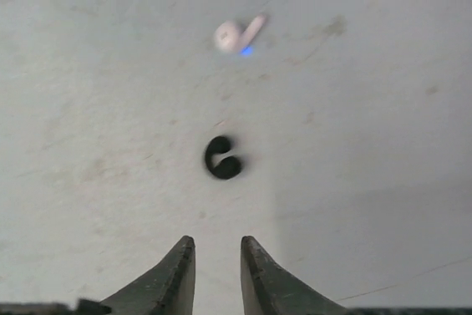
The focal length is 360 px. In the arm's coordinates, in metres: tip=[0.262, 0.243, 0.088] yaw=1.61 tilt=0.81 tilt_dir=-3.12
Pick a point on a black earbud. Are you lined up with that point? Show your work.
Black earbud: pixel (230, 166)
Where the gripper would land if lowered straight down: (215, 219)
Offset right in the image ≈ 0.010 m
Offset up in the image ≈ 0.034 m
Image right, in the arm's axes = (cos(yaw), sin(yaw)) = (cos(1.61), sin(1.61)) = (-0.039, 0.999)
Image up, in the arm's axes = (-sin(yaw), cos(yaw)) = (-0.999, -0.039)
Move = offset right × image right + offset up × image up = 0.010 × (-0.039, 0.999) + 0.034 × (-0.999, -0.039) = (-0.034, 0.009) m
Target = tip + move = (0.262, 0.243) + (-0.034, 0.009) = (0.228, 0.252) m
Distance to move = √((-0.034)² + 0.009²) = 0.035 m
Lined up (within 0.02 m)? 0.035 ≥ 0.02, so no
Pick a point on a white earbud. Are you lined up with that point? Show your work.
White earbud: pixel (233, 39)
Where the gripper would land if lowered straight down: (215, 219)
Offset right in the image ≈ 0.011 m
Offset up in the image ≈ 0.106 m
Image right, in the arm's axes = (cos(yaw), sin(yaw)) = (cos(1.61), sin(1.61)) = (-0.039, 0.999)
Image up, in the arm's axes = (-sin(yaw), cos(yaw)) = (-0.999, -0.039)
Move = offset right × image right + offset up × image up = 0.011 × (-0.039, 0.999) + 0.106 × (-0.999, -0.039) = (-0.106, 0.007) m
Target = tip + move = (0.262, 0.243) + (-0.106, 0.007) = (0.156, 0.250) m
Distance to move = √((-0.106)² + 0.007²) = 0.106 m
Lined up (within 0.02 m)? 0.106 ≥ 0.02, so no
